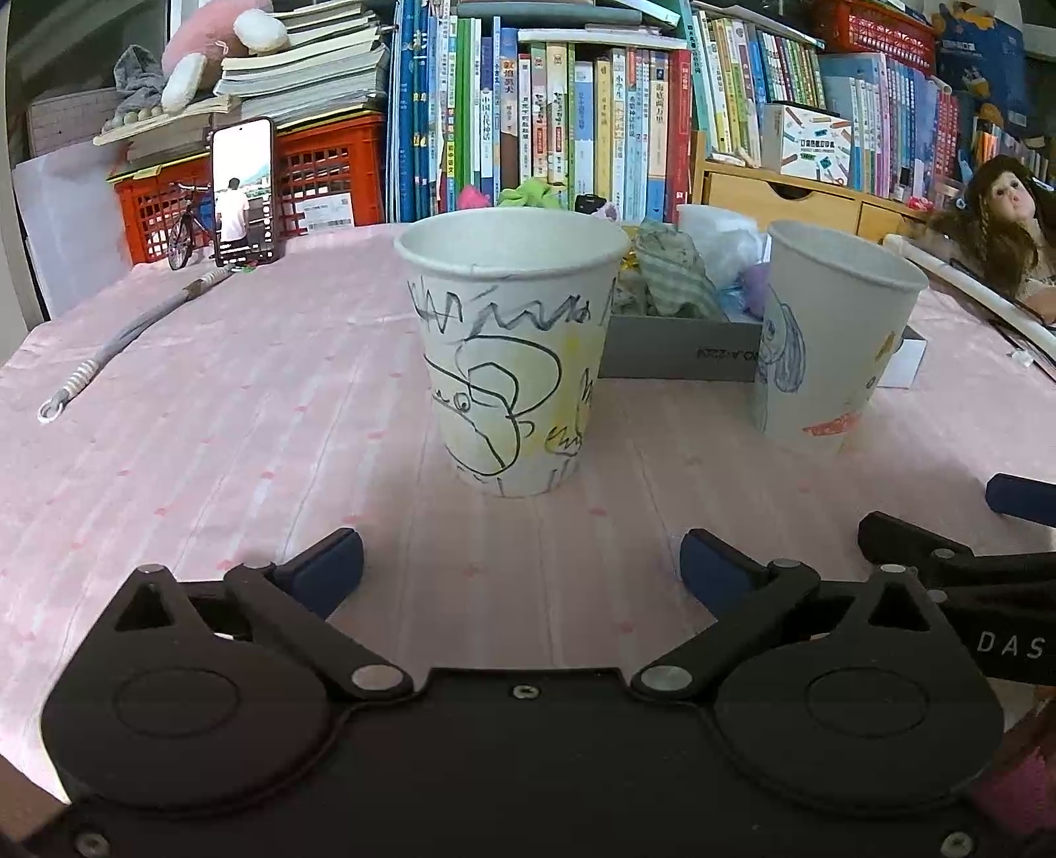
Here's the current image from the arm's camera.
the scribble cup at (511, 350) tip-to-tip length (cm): 10.0
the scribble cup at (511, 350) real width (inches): 2.3
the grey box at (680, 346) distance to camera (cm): 22.9
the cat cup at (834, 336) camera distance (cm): 16.0
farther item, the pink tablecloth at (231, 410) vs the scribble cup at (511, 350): pink tablecloth
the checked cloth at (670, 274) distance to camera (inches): 8.5
